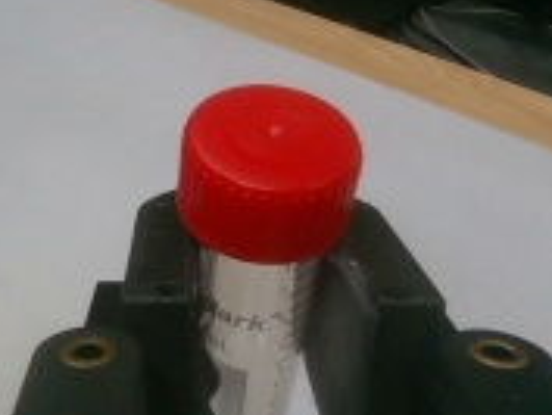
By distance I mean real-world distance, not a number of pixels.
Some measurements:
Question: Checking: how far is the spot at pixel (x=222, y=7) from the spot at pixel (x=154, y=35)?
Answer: 10.5 cm.

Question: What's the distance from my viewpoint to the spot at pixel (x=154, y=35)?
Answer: 52.4 cm.

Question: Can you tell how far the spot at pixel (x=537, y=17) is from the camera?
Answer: 168.5 cm.

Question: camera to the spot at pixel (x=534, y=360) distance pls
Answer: 7.2 cm.

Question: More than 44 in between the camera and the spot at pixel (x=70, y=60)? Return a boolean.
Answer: False

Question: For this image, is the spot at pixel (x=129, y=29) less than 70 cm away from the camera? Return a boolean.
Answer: True

